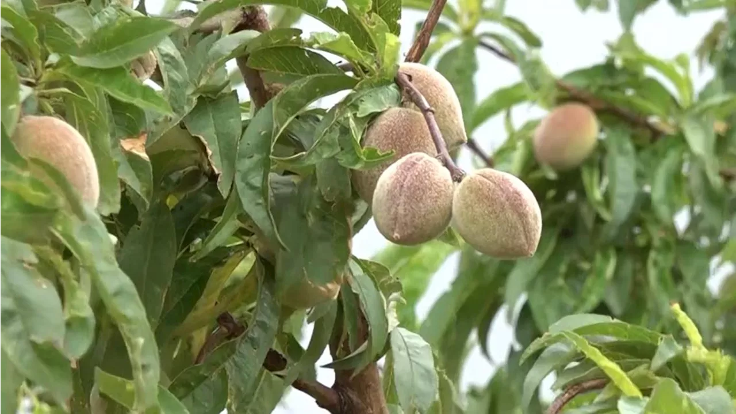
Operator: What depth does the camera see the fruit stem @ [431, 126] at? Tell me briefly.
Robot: 82.6 cm or so.
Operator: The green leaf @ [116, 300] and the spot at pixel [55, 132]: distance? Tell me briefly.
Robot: Looks like 8.8 cm.
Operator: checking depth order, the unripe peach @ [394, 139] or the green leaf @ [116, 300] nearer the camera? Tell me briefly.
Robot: Should be the green leaf.
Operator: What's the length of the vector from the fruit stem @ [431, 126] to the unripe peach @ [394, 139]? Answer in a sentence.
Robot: I get 2.3 cm.
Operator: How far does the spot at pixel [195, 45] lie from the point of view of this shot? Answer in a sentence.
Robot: I'd say 89.0 cm.
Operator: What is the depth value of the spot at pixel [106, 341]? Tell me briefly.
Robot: About 84.7 cm from the camera.
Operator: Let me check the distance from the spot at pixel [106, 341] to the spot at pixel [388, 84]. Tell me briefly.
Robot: 20.9 cm or so.
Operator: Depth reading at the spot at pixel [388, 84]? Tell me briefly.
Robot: 85.2 cm.
